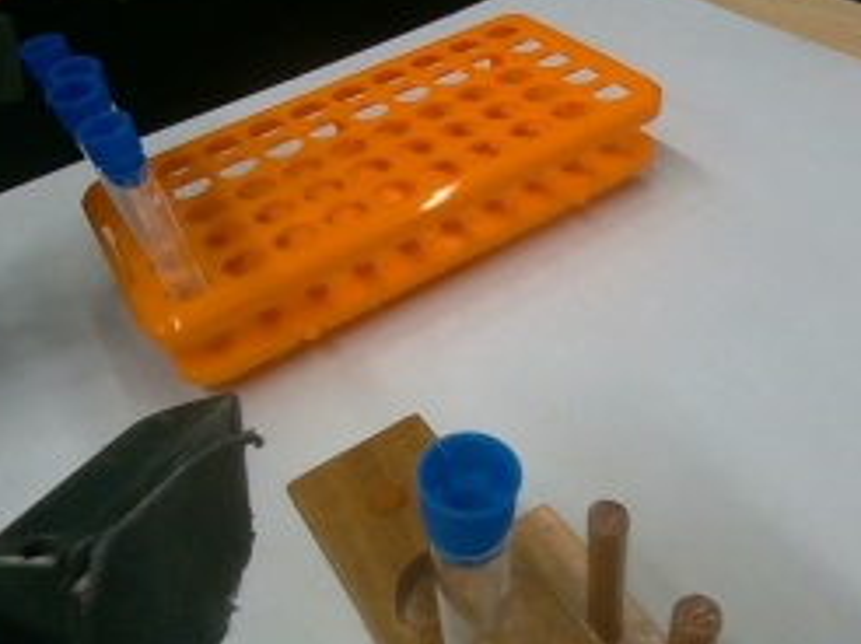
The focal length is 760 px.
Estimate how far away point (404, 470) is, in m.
0.169
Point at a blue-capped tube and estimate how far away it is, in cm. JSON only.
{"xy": [106, 138], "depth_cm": 22.8}
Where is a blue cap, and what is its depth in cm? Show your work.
Position in the image: (467, 474)
Edge pixels: (469, 432), (469, 561)
Span in pixels = 561 - 432 = 129 px
Actual span ~ 2.1 cm
Depth = focal length * actual span / span in pixels = 760 * 2.1 / 129 = 12.4 cm
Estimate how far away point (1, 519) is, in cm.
28.5
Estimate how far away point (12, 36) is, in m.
0.205
